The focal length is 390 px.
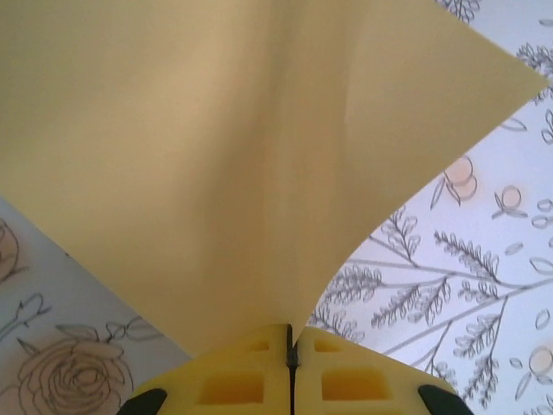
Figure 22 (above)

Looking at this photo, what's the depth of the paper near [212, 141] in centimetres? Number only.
9.6

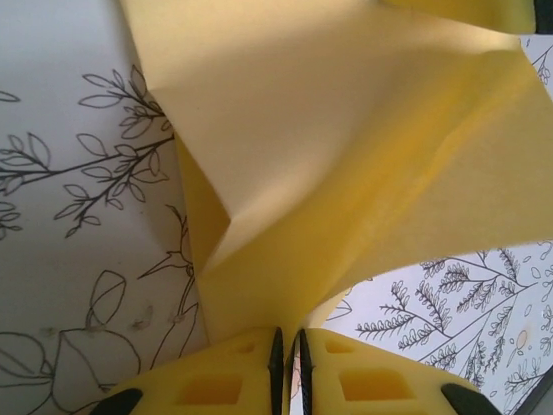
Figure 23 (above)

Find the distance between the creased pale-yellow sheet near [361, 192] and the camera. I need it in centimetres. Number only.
10.3

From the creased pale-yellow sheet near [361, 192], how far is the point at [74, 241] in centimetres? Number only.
6.8

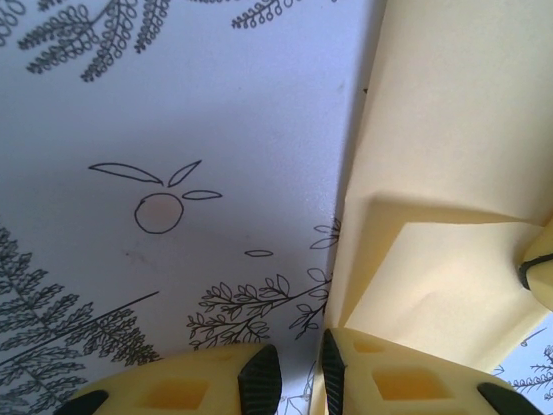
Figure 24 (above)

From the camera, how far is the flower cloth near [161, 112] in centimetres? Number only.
6.6

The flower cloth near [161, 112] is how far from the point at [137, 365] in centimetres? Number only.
5.1

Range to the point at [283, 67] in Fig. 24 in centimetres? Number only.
7.0

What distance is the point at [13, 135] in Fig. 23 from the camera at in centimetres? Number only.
6.1

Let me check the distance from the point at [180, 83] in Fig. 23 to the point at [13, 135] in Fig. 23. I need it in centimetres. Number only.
2.9

